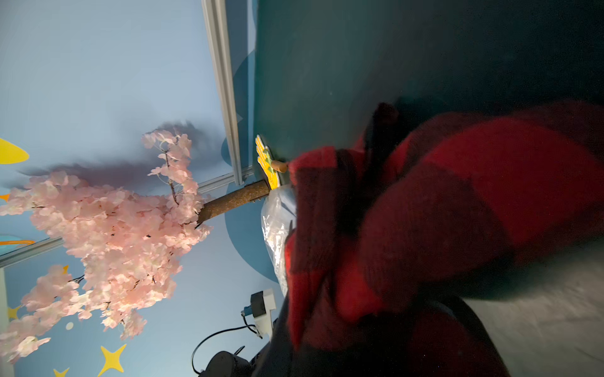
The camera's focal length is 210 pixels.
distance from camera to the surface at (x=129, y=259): 20.0 inches
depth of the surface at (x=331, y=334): 2.6 inches
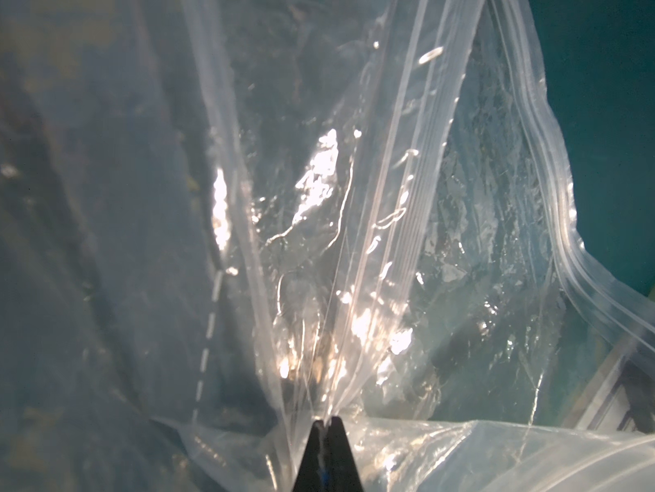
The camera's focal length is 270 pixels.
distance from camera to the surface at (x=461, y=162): 4.7 inches
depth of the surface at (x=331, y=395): 4.5 inches
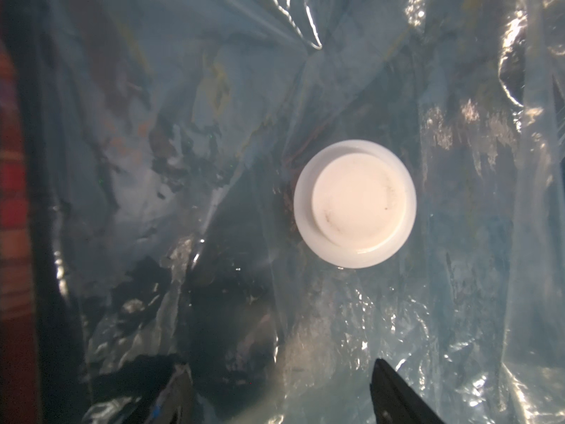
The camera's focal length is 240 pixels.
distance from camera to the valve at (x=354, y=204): 3.4 inches
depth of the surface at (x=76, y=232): 2.9 inches
